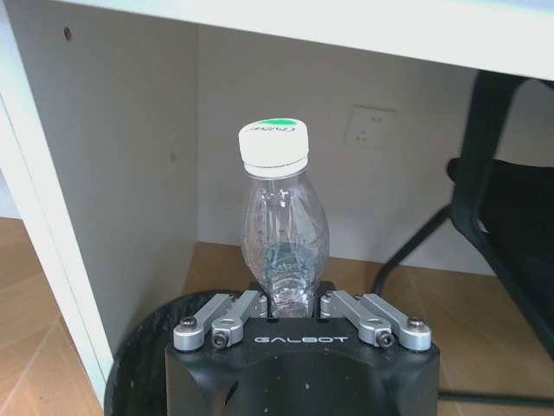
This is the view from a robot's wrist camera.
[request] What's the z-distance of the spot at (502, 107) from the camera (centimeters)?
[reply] ~37.1 cm
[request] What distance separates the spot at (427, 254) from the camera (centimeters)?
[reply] ~94.3 cm
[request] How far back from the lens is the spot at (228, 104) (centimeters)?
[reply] ~70.3 cm
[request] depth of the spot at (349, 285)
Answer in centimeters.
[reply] ~87.1 cm
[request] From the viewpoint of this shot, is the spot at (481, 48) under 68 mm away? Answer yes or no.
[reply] no
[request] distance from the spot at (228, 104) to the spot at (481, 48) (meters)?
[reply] ~0.602 m
